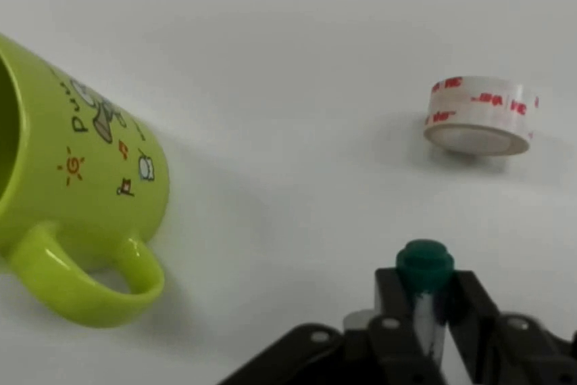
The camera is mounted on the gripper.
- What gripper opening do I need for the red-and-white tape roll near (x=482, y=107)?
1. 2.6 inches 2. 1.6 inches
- 2. 1.6 inches
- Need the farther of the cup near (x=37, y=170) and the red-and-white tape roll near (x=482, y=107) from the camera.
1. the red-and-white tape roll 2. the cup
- 1. the red-and-white tape roll
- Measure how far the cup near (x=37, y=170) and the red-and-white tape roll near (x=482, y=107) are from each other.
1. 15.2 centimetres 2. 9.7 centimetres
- 1. 15.2 centimetres
